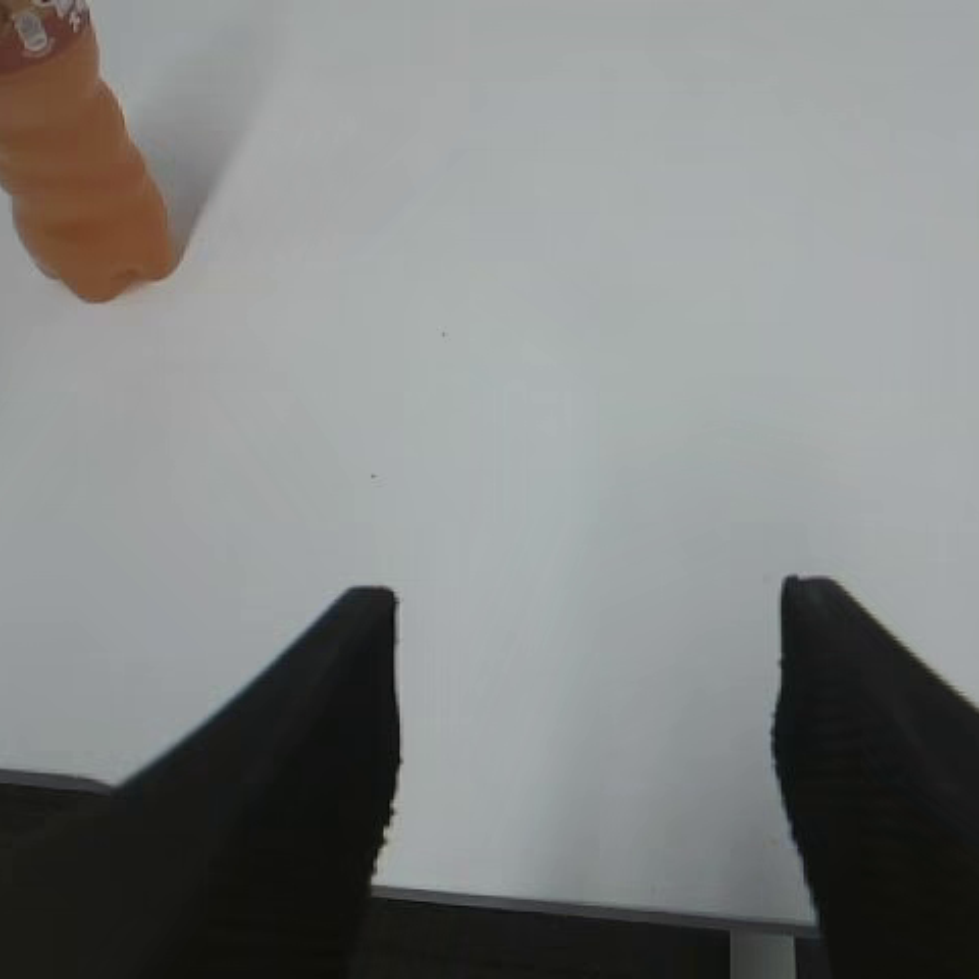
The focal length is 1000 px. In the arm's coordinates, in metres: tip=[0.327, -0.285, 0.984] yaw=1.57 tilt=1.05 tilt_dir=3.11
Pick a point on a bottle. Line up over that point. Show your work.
Bottle: at (31, 96)
Where the gripper would land: (543, 973)
Error right in the picture ≈ -0.197 m
Error up in the picture ≈ 0.280 m
Picture right, in the arm's axes = (cos(yaw), sin(yaw)) = (cos(1.57), sin(1.57)) = (0.001, 1.000)
Picture up, in the arm's axes = (-sin(yaw), cos(yaw)) = (-1.000, 0.001)
Move = error right · picture right + error up · picture up = -0.197 · (0.001, 1.000) + 0.280 · (-1.000, 0.001) = (-0.280, -0.197) m
Target = tip + move = (0.327, -0.285) + (-0.280, -0.197) = (0.047, -0.482) m
Length of the move = √((-0.280)² + (-0.197)²) = 0.342 m
Already lined up (within 0.02 m)? 0.342 ≥ 0.02, so no
